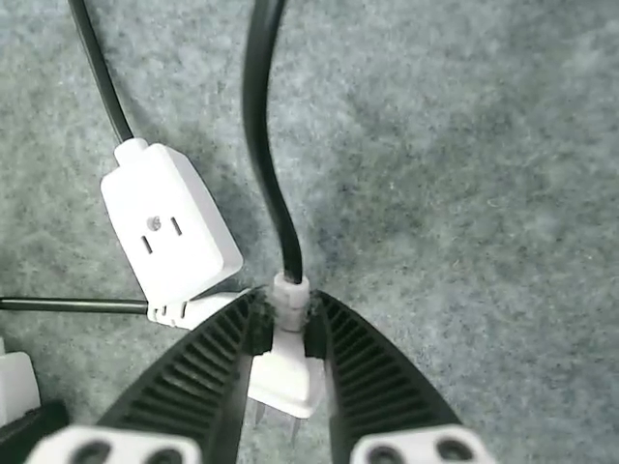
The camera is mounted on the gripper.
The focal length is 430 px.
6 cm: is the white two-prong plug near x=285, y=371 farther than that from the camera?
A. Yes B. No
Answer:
A.
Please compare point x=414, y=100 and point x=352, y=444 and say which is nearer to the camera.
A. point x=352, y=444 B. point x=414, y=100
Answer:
A.
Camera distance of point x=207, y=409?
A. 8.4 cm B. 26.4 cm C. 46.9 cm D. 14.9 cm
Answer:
A.
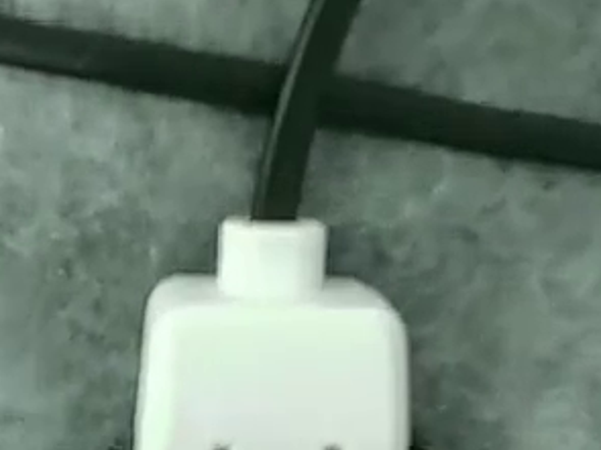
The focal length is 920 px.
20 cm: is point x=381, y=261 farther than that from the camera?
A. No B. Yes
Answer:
A.
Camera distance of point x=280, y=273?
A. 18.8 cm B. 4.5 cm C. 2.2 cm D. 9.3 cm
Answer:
D.
